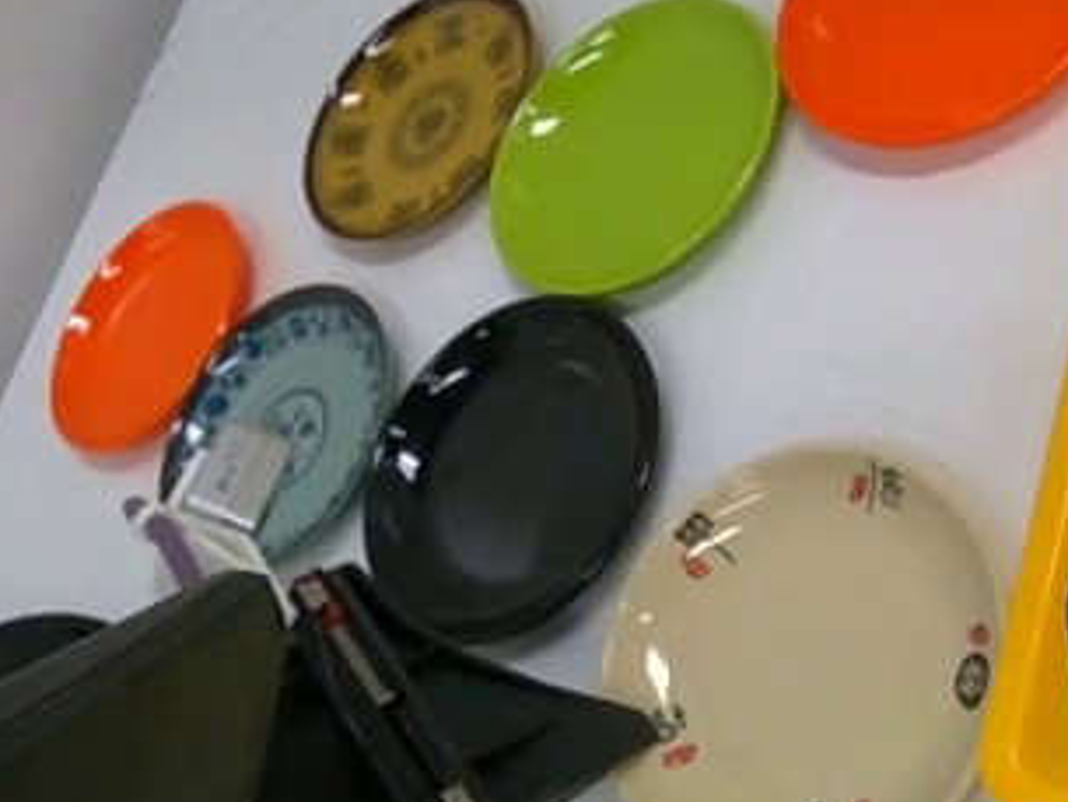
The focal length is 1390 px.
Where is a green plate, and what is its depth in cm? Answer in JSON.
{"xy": [639, 134], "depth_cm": 60.7}
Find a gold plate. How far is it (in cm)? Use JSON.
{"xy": [414, 117], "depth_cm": 70.9}
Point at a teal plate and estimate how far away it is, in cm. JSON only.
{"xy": [299, 372], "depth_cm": 67.3}
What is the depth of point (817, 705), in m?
0.459
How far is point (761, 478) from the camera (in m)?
0.500
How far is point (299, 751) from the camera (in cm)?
39.6
